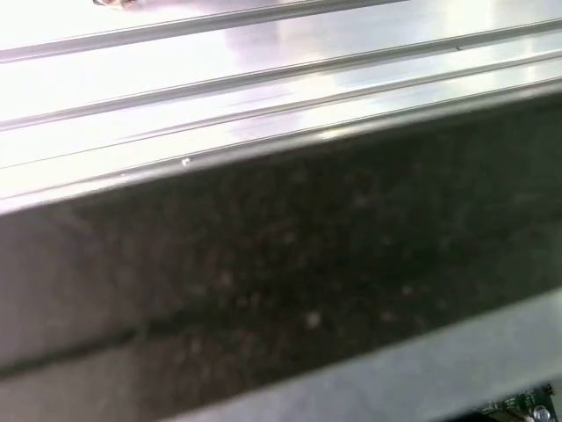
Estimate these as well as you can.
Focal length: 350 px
Quick sanity check: the point at <159, 153> more than 33 cm out from the camera? Nope
Where along the depth axis is the point at <140, 105>, counting from the camera, in centimeters? A rough figure will do. 20 cm
Length of the straight line joining the point at <409, 69> and the point at <291, 32>, in centimeters? A rough figure will do. 8 cm
Looking at this photo, what's the depth of the point at <511, 47>, in centimeters? A rough figure will do. 23 cm
